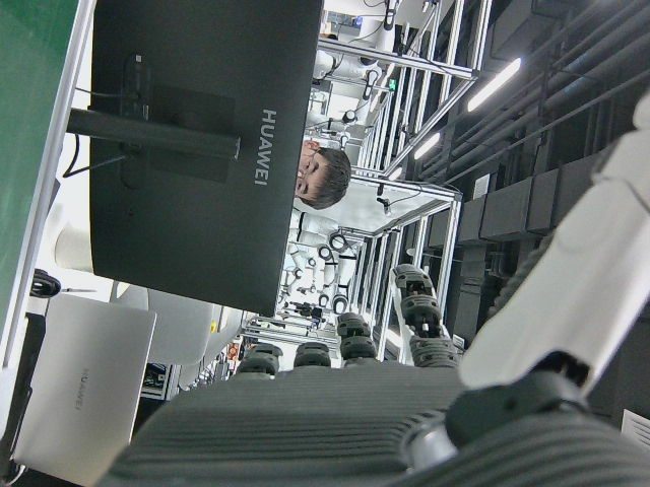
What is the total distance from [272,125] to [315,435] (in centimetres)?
62.5

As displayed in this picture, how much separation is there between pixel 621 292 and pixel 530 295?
1.3cm

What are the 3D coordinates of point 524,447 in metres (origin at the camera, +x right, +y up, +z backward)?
(0.026, -0.026, -0.061)

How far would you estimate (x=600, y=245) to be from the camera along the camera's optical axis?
7.2 cm

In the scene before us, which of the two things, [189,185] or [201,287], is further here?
[201,287]

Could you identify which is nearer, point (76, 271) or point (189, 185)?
point (189, 185)

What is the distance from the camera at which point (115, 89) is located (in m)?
0.68

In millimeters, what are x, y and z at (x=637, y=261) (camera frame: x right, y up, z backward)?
(47, -2, -71)

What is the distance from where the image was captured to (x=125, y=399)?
2.586 feet

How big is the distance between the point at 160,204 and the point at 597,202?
71.6 centimetres

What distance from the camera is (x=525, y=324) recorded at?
0.247 ft

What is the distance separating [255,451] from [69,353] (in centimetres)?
81.6

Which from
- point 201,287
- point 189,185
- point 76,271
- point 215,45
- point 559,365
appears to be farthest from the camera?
point 76,271

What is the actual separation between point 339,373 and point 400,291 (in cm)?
11.3

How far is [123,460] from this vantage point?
0.258 ft

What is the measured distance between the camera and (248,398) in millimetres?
90

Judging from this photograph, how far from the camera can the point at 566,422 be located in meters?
0.06

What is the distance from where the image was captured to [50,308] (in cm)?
76.3

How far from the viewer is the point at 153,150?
2.284 ft

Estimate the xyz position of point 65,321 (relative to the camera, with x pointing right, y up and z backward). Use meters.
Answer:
(-0.427, -0.121, -0.769)

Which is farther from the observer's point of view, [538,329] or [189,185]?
[189,185]

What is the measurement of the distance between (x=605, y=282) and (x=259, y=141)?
0.64 meters

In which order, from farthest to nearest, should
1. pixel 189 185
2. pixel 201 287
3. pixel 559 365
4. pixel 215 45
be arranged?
pixel 201 287, pixel 189 185, pixel 215 45, pixel 559 365
